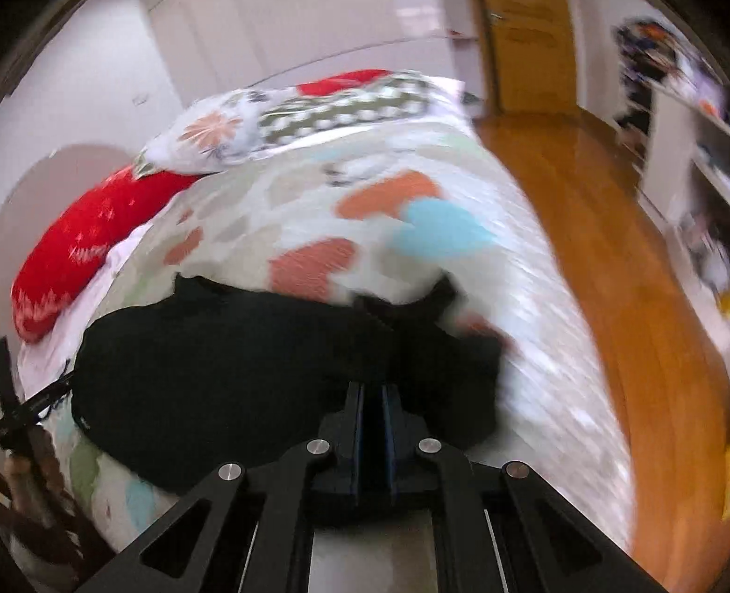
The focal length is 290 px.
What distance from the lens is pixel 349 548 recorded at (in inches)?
4.32

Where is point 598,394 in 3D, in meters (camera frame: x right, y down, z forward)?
(0.180, 0.072, 0.158)

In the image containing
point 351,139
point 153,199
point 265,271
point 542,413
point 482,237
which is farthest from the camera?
point 153,199

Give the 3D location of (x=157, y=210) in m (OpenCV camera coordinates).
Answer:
(-0.634, -0.274, 0.683)

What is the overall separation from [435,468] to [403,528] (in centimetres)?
9.3

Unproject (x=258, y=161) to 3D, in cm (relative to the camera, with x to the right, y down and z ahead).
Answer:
(-25.2, -32.1, 59.4)

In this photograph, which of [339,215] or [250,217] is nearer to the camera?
[339,215]

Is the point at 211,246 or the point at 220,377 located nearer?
the point at 220,377

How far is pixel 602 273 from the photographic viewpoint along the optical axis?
0.76 metres

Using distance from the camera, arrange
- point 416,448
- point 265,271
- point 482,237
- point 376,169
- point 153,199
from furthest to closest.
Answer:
point 153,199 > point 376,169 > point 265,271 > point 482,237 > point 416,448

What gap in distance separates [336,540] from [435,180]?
340 mm

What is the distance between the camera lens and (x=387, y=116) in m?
0.53

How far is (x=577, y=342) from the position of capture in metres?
0.19

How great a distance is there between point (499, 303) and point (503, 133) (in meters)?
2.06

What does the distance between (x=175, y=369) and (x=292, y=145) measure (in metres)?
0.58

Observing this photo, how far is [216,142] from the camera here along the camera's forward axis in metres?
0.62

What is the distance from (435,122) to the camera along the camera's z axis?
504 mm

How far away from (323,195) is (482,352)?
279 mm

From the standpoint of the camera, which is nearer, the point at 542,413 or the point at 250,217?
the point at 542,413

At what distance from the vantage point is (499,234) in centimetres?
24.8

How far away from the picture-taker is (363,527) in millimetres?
118

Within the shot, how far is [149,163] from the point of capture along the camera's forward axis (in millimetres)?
596

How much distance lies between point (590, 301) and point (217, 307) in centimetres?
98.1
